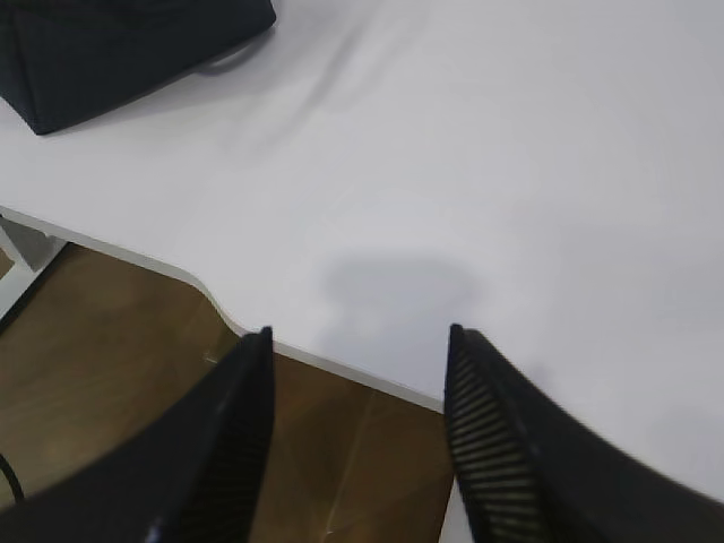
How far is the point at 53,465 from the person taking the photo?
107.4 cm

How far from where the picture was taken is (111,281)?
1320mm

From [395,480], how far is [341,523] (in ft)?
0.456

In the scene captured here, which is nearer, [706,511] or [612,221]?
[706,511]

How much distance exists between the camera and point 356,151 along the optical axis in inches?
17.16

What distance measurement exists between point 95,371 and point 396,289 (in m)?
1.040

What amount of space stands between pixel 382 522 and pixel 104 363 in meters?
0.671

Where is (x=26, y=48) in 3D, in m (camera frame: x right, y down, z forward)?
(-0.225, -0.135, 0.372)

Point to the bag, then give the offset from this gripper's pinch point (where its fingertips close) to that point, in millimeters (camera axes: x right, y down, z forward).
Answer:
(113, 45), offset (-180, -173, 283)

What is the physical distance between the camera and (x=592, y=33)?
1.829ft

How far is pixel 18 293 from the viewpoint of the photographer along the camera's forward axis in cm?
125.3

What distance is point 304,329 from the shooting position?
0.342 m

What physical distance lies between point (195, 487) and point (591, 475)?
1.88 inches

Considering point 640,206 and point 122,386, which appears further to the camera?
point 122,386

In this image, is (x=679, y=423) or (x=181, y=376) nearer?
(x=679, y=423)

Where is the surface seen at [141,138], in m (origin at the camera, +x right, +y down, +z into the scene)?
(-0.169, -0.085, 0.423)

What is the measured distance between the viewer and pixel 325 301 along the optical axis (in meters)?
0.355

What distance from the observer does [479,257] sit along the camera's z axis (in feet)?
1.264
